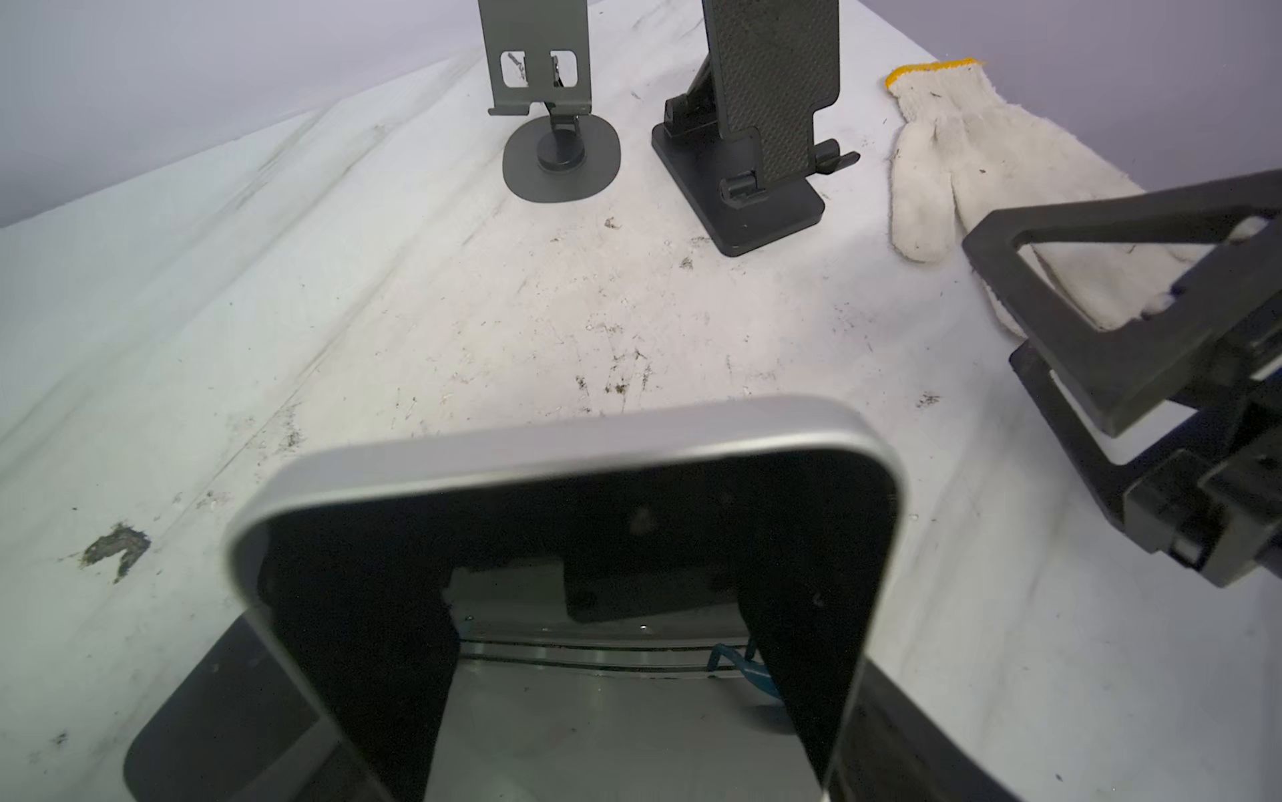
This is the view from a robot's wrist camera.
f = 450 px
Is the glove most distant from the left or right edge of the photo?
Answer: Left
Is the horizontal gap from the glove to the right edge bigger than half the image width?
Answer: No
